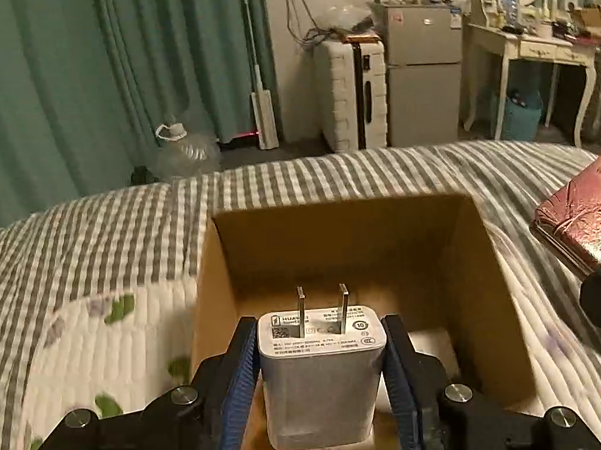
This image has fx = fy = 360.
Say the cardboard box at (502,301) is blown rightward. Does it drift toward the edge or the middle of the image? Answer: the edge
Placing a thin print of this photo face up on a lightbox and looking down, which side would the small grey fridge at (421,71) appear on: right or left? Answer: right
